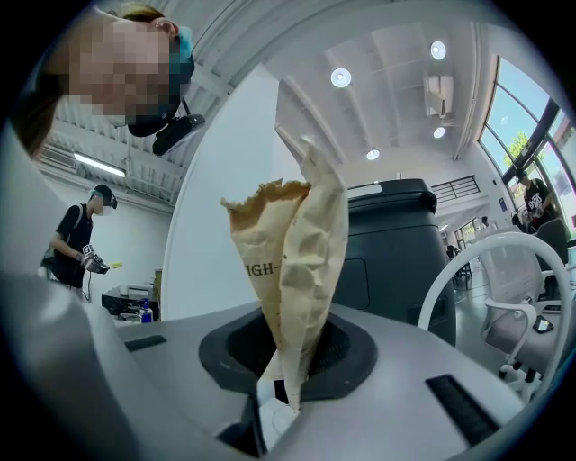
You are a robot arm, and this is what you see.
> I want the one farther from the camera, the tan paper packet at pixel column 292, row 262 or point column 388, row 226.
Point column 388, row 226 is the more distant one.
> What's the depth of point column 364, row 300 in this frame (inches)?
The camera is 10.9 in from point column 364, row 300.
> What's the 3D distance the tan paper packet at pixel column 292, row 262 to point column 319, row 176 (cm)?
Just about 4.3 cm.
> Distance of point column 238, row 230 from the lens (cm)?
Somewhere near 7.1 cm.
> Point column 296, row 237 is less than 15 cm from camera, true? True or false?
True.
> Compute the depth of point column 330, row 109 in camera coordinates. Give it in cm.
357.0 cm, roughly.
